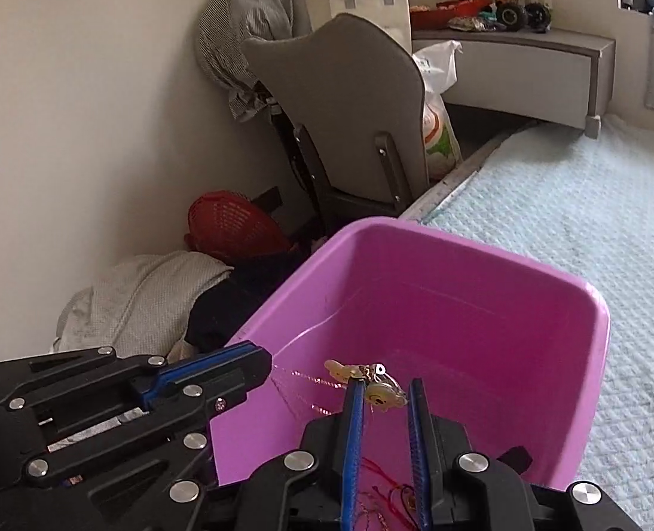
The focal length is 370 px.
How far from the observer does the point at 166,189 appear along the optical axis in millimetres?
1100

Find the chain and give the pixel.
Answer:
[301, 375]

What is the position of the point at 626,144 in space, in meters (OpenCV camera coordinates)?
(0.765, -0.354, 0.698)

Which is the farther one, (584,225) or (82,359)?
(584,225)

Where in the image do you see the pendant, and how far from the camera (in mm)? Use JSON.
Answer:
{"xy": [381, 393], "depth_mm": 110}

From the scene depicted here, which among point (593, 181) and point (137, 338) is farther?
point (137, 338)

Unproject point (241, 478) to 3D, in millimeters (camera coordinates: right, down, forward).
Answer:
(-88, 196, 300)

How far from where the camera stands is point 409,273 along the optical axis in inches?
13.90

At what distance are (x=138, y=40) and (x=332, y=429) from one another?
47.48 inches

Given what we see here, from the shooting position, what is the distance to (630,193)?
555mm

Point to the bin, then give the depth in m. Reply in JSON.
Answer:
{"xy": [501, 264], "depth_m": 0.279}

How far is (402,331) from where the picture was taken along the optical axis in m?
0.415

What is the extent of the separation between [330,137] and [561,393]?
2.502ft

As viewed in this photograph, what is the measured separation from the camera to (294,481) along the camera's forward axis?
0.221ft

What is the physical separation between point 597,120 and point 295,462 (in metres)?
0.877

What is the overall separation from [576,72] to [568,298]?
64.5 centimetres

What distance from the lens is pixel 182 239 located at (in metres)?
1.193

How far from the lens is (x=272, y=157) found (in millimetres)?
1345

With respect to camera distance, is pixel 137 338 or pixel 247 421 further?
pixel 137 338

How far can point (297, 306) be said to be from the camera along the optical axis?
1.040 ft
